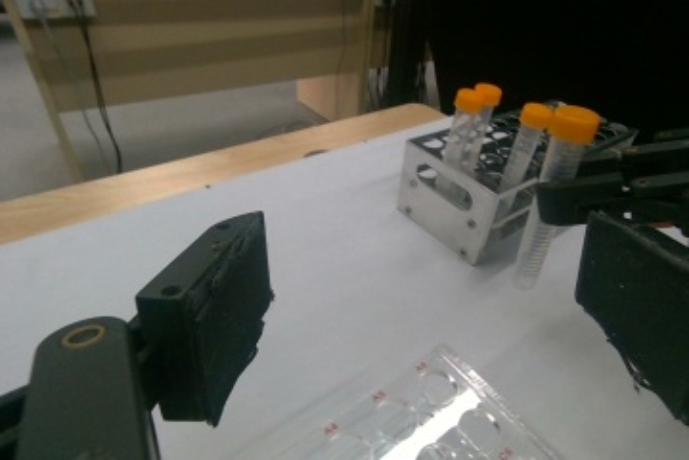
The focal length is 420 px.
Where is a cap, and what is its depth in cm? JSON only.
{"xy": [577, 121], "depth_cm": 19.4}
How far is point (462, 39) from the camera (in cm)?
138.1
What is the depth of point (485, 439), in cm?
16.5
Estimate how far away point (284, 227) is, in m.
0.372
